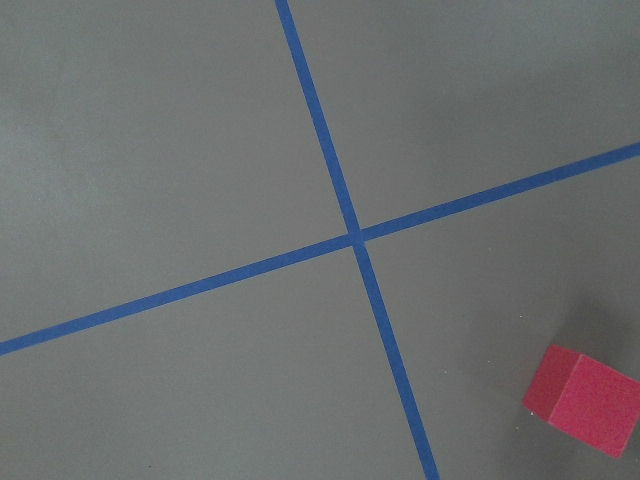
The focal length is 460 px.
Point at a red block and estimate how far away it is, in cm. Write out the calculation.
Location: (576, 394)
Edge pixels: (568, 433), (603, 364)
Apparent size = √((603 − 568)² + (433 − 364)²) = 77 px
Real size ≈ 5.0 cm
Distance = focal length × real size ÷ apparent size = 460 × 5.0 ÷ 77 = 29.9 cm
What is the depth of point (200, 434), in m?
0.365
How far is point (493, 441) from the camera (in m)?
0.349
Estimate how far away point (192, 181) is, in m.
0.382
